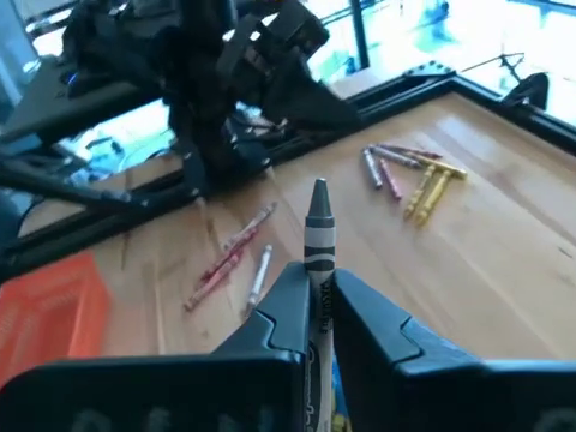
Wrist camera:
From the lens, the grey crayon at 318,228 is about 10.6 centimetres away.
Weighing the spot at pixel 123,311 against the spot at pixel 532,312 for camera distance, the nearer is the spot at pixel 532,312.
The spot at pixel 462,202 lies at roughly 42.9 centimetres from the camera.
